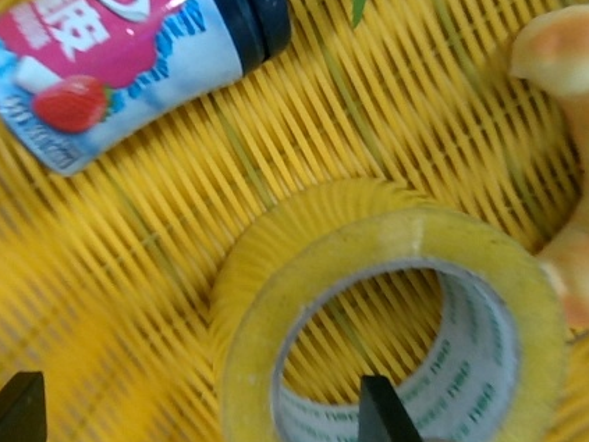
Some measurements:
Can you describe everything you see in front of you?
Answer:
I see a large roll of clear, yellowish tape resting on a yellow woven surface. Above it on the left is a container with a blue and pink label and a dark cap, and at the right edge is part of a smooth, tan object. Dark gripper tips show along the bottom edge.
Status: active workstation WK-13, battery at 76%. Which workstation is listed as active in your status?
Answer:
The active workstation is WK-13.
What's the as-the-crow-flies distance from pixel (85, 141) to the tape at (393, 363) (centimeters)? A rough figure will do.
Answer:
roughly 15 cm
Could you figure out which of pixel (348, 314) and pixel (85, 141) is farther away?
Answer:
pixel (348, 314)
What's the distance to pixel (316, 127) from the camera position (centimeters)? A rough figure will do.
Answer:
roughly 20 cm
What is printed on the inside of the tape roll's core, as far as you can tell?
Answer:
The white core has repeated green lettering printed around it.
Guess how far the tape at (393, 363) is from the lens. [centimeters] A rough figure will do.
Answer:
roughly 23 cm
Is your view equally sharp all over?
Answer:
No, the image is somewhat soft, and the lower left looks especially blurred.
